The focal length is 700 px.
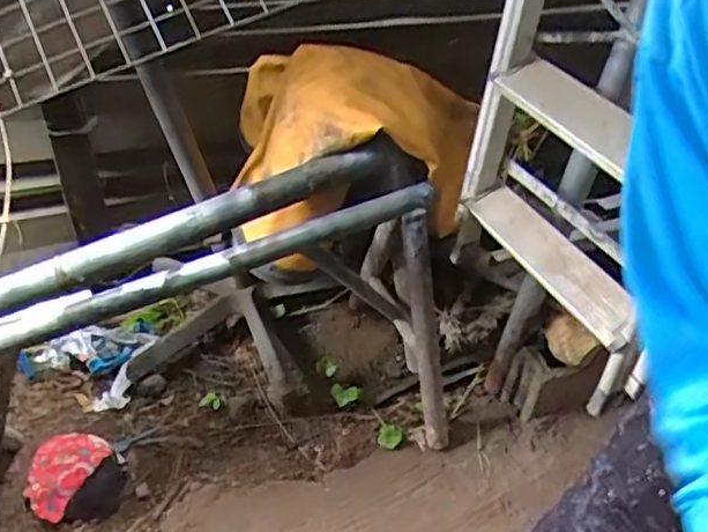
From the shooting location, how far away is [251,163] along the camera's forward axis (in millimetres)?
1397

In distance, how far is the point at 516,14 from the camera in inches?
39.27

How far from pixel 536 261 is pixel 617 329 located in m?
0.164

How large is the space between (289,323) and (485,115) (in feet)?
2.231

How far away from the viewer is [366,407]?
1.470 meters

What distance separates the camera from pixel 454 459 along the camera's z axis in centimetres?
140.5

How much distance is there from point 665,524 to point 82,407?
3.944ft

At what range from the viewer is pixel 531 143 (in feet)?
5.074

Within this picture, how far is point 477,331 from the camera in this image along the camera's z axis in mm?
1581

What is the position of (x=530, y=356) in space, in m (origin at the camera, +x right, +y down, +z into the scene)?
(0.351, 0.180, 1.385)

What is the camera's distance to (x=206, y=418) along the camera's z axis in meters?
1.442

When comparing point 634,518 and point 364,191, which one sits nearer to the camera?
point 634,518

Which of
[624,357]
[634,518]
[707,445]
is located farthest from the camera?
[624,357]

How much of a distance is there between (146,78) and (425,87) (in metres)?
0.582

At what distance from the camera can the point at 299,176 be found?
1.187 metres

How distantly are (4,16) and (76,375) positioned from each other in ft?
2.572

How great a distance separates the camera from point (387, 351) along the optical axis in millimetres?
1567

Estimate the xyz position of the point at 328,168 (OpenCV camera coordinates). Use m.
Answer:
(-0.044, -0.169, 1.208)

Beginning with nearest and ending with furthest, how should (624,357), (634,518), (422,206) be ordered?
(634,518) → (624,357) → (422,206)

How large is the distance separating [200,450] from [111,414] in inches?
9.29

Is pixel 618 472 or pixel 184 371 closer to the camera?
pixel 618 472

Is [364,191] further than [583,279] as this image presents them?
Yes

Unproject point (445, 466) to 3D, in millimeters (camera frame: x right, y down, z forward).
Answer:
(182, 400, 1392)
